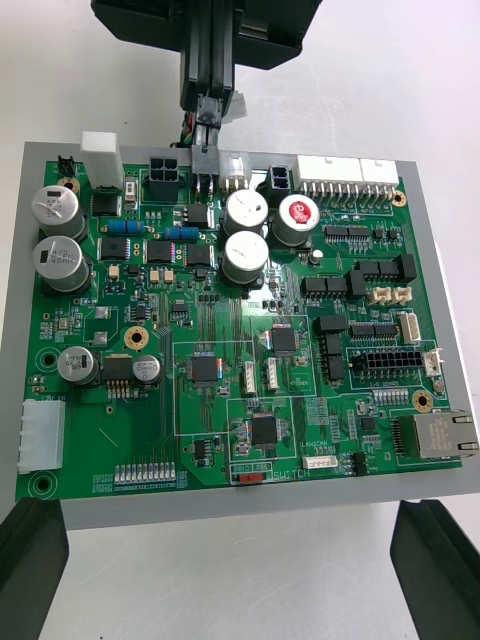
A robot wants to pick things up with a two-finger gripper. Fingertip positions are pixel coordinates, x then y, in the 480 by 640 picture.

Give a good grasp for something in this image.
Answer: [[298, 322], [355, 326]]

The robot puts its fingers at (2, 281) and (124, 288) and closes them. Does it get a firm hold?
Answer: Yes

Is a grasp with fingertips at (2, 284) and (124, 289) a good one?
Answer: Yes

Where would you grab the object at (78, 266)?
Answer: [[9, 281], [121, 262]]

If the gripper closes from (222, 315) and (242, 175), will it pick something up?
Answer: Yes

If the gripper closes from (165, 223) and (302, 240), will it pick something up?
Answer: No

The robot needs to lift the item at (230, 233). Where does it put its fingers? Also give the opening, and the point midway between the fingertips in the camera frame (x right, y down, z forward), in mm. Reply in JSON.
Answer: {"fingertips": [[238, 170], [248, 326]], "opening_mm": 74, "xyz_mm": [4, -34, 170]}

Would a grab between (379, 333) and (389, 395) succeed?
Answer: Yes

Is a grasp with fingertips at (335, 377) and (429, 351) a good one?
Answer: Yes

